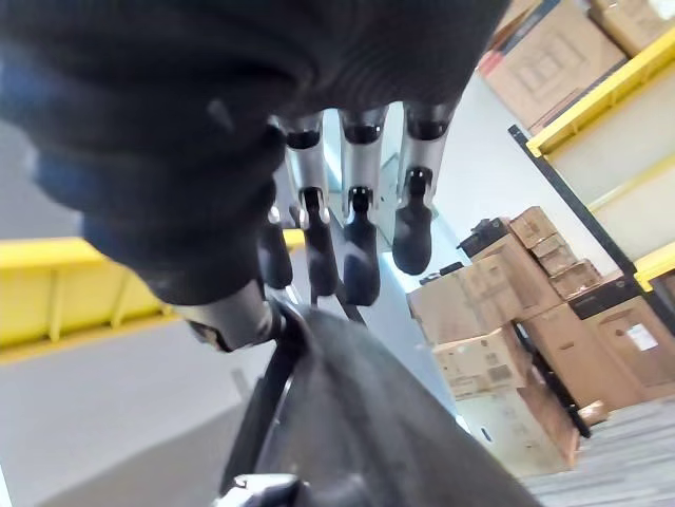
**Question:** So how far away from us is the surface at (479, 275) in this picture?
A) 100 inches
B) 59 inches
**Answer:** B) 59 inches

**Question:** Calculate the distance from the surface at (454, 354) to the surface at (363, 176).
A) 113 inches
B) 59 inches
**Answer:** B) 59 inches

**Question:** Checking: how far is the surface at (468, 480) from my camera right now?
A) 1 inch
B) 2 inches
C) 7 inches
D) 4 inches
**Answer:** D) 4 inches

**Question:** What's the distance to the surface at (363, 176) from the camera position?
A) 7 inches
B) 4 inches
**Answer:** A) 7 inches

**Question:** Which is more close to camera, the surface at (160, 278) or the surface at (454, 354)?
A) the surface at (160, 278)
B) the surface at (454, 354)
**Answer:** A) the surface at (160, 278)

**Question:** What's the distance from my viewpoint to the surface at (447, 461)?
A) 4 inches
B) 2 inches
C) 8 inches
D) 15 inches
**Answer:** A) 4 inches

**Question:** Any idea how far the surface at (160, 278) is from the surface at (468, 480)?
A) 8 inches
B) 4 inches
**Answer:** B) 4 inches

